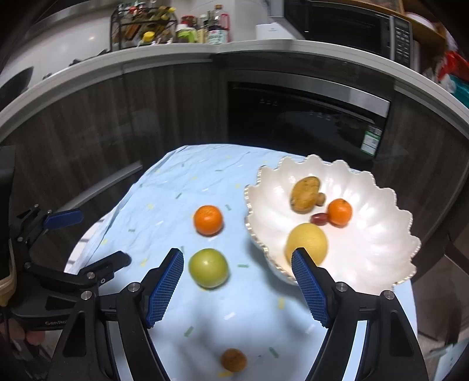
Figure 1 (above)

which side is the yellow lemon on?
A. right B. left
A
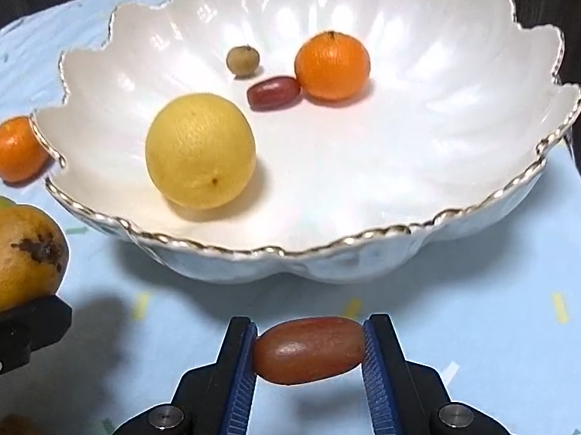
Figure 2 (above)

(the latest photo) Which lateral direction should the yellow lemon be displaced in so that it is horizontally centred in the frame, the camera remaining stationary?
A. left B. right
B
